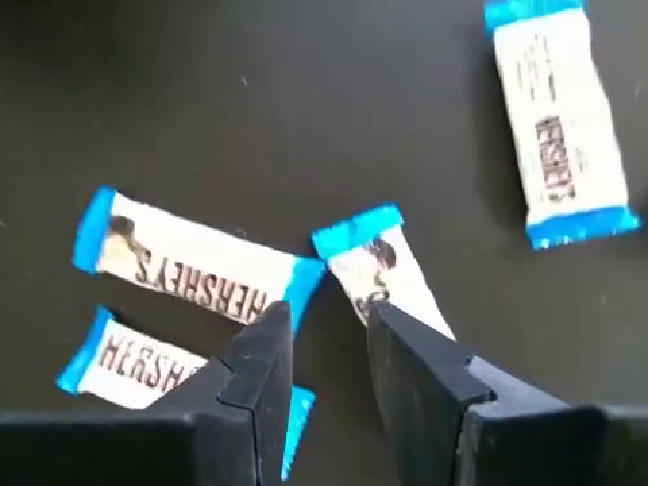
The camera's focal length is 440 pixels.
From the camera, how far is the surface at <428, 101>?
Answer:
From the viewpoint of this photo, the surface at <428, 101> is 174 mm away.
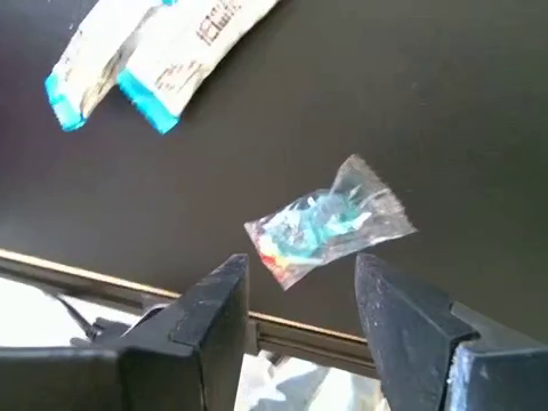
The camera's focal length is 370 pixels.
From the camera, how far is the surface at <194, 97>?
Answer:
From the viewpoint of this photo, the surface at <194, 97> is 181 mm away.
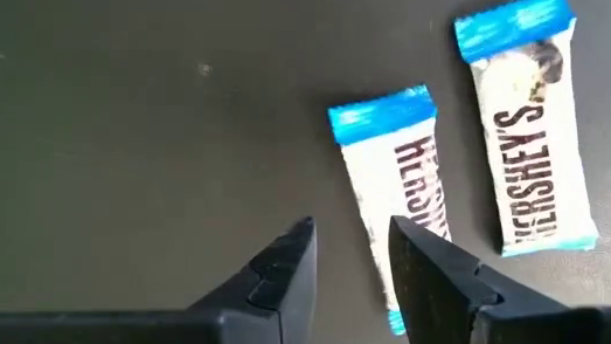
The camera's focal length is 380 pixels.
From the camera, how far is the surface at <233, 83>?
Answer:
From the viewpoint of this photo, the surface at <233, 83> is 120 mm away.
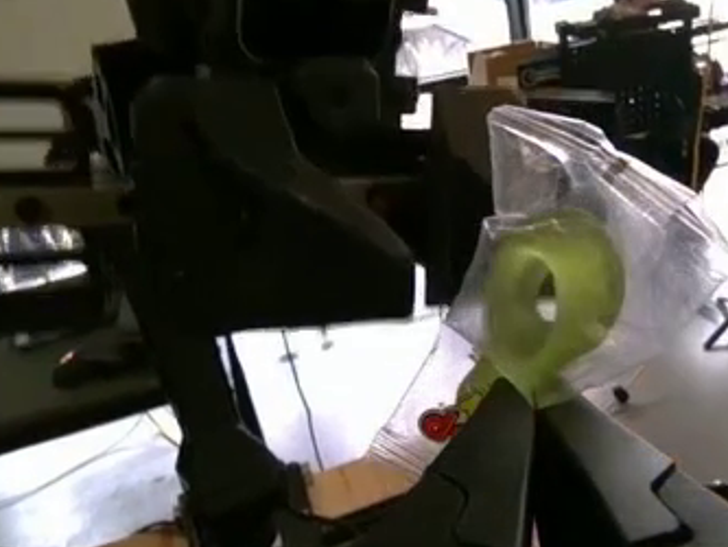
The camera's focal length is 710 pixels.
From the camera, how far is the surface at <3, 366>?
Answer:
From the viewpoint of this photo, the surface at <3, 366> is 1204 mm away.
